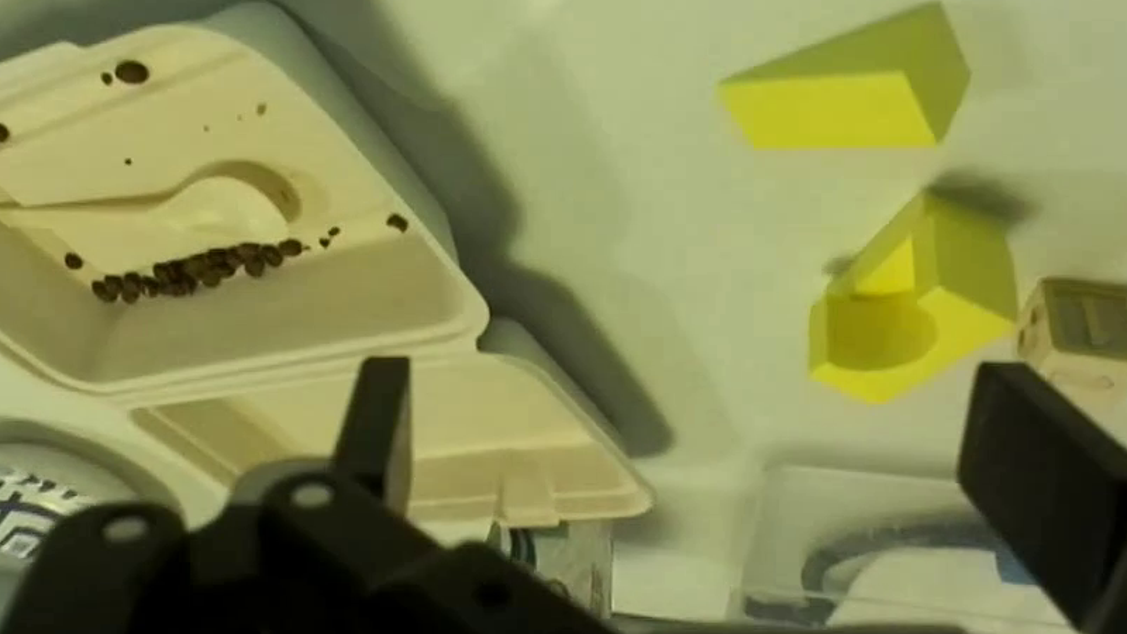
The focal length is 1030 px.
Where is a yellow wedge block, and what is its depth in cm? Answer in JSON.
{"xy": [861, 92], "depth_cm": 28.1}
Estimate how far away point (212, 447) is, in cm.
53.2
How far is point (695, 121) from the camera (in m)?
0.325
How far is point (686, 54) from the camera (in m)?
0.305
